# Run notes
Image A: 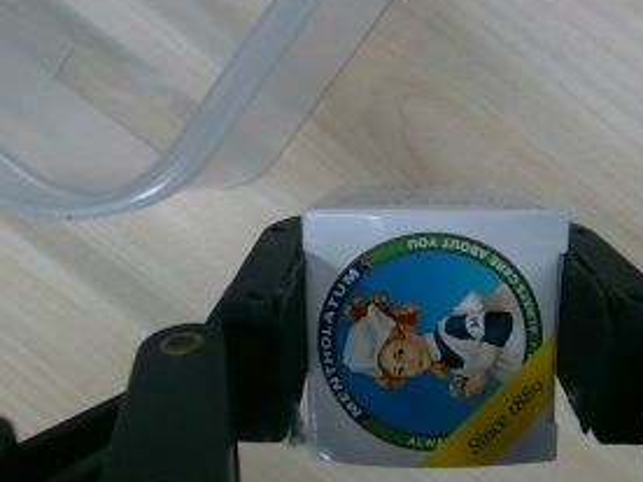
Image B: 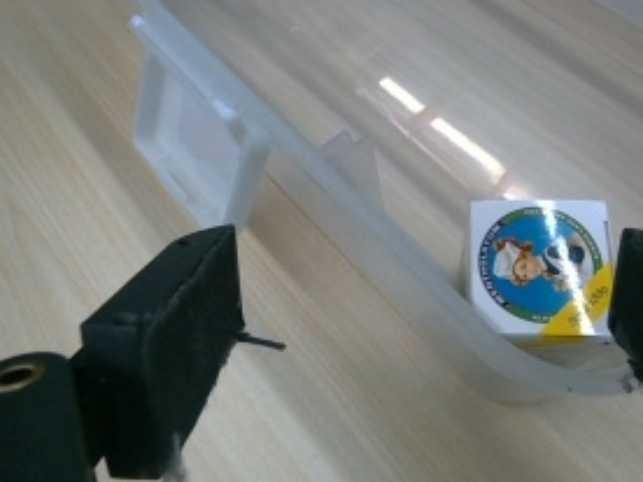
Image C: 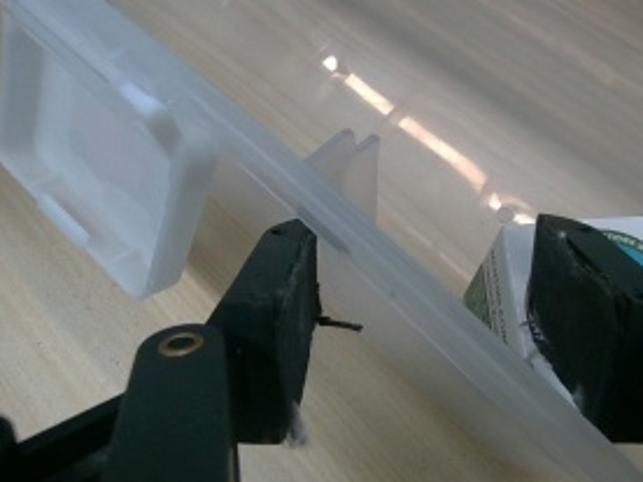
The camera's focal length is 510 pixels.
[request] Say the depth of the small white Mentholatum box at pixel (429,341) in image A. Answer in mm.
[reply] 81 millimeters
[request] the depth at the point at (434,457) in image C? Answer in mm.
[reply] 160 millimeters
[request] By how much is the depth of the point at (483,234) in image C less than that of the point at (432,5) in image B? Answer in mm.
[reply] 102 millimeters
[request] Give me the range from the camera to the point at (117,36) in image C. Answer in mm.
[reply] 104 millimeters
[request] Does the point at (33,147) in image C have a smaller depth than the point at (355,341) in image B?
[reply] Yes
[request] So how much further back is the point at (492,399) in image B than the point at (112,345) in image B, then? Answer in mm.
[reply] 133 millimeters
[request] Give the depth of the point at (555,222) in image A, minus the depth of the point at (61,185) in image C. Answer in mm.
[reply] -68 millimeters
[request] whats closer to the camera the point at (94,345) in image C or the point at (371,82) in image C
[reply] The point at (94,345) in image C
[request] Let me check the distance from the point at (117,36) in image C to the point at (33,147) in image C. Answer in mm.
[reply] 61 millimeters
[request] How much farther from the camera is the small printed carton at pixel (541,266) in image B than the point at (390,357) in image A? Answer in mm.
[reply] 68 millimeters
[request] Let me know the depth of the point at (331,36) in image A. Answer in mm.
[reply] 202 millimeters
